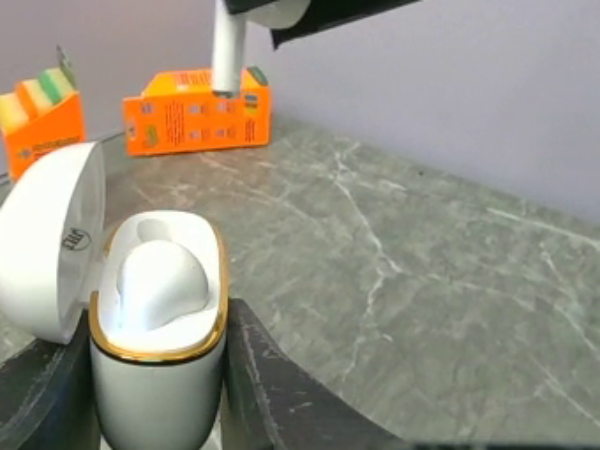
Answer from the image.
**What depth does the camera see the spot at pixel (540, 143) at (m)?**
about 0.729 meters

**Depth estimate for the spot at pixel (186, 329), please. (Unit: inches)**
about 4.2 inches

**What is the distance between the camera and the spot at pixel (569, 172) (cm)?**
about 72.4 centimeters

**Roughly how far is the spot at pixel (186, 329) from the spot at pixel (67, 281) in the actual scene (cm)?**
about 2.0 centimeters

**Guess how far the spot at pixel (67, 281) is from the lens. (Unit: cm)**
about 10.4 centimeters

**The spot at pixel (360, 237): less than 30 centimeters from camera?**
no

